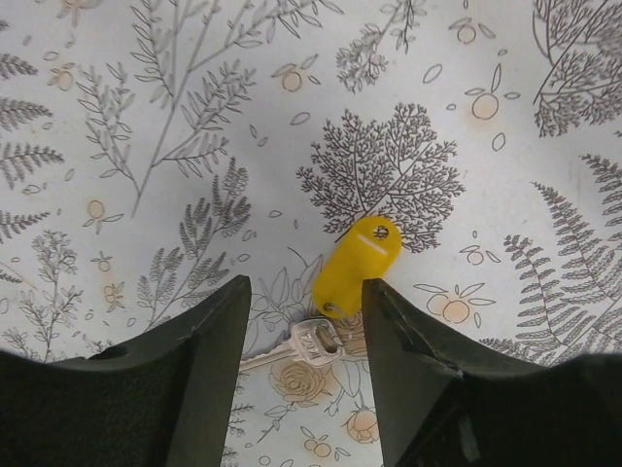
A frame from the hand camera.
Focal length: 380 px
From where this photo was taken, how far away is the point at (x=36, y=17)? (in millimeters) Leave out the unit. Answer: 156
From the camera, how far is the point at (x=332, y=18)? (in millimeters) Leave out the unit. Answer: 137
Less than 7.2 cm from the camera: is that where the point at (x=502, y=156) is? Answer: No.
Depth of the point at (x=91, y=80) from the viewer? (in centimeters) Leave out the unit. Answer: 15.9
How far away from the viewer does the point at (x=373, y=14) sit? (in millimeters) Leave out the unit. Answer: 135
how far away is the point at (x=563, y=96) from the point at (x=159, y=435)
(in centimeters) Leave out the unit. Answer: 15.7
